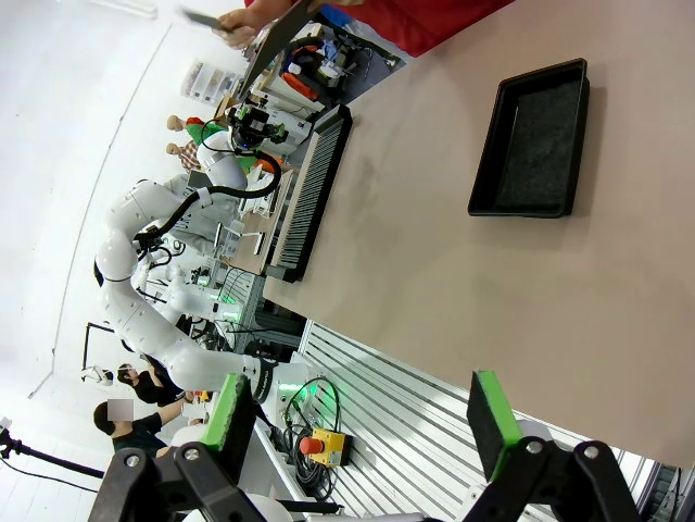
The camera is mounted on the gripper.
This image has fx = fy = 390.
[request] closer to camera: the tray at column 532, row 143 or the rack at column 310, row 196?
[reply] The tray.
[request] Camera distance of the spot at column 67, row 153? In metres, please.
[reply] About 4.23 meters.
[request] The spot at column 449, row 131 or the spot at column 61, row 50: which one is farther away from the camera?
[reply] The spot at column 61, row 50.
[request] Give the depth of the spot at column 628, row 179 relative to the camera. In metres, please.
[reply] About 0.29 meters.
[request] Estimate how far the rack at column 310, row 196 lies from the spot at column 306, row 106 in the physical scene. In metres, please.
[reply] About 4.37 meters.
[request] Tell me the distance between the camera and the spot at column 252, row 327. In metres, please.
[reply] About 2.12 meters.
[request] What's the camera's distance to the spot at column 21, row 145? In metres, please.
[reply] About 3.82 meters.
